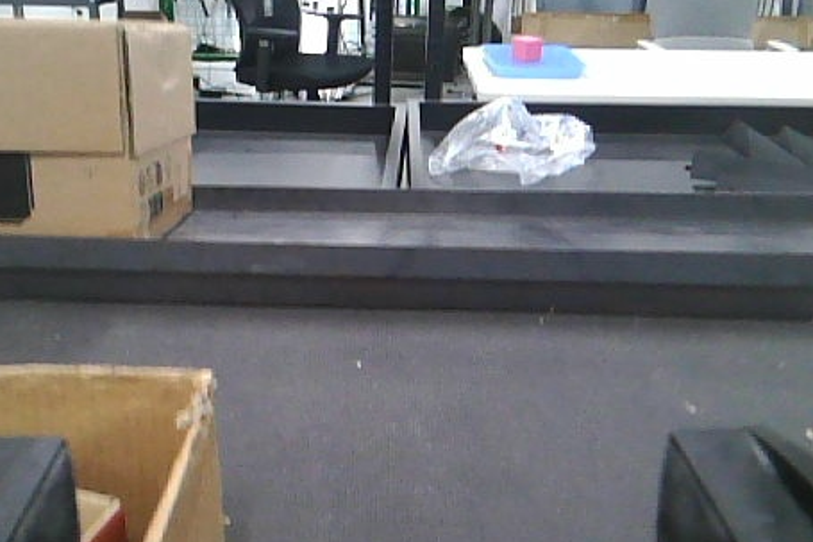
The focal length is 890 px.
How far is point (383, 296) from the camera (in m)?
0.952
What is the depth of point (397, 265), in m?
0.933
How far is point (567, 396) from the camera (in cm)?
80.6
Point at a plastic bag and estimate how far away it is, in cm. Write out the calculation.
Location: (497, 136)
Edges: (448, 133), (594, 151)
Size in pixels = √((594 − 448)² + (151 − 133)²) = 147 px
Real size ≈ 26.6 cm
Depth = focal length × real size ÷ size in pixels = 890 × 26.6 ÷ 147 = 161.0 cm
